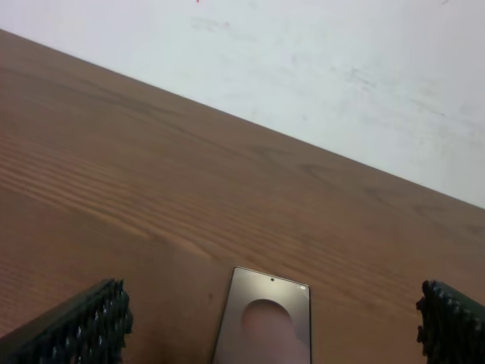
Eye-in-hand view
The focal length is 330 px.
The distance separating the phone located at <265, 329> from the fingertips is 20 cm.
